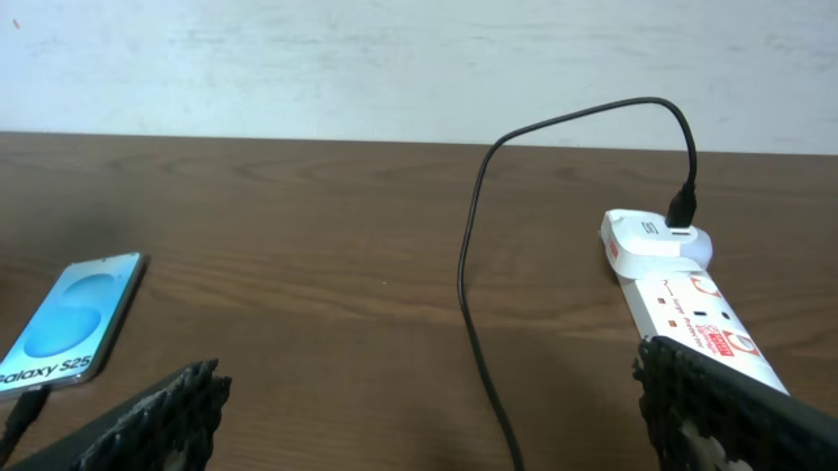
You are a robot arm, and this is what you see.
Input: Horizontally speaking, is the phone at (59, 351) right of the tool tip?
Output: no
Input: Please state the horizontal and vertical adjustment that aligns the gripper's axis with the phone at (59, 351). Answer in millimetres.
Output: It's 259 millimetres to the left and 134 millimetres down.
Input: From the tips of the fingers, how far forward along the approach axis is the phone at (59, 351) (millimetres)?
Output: 169 millimetres from the fingertips.
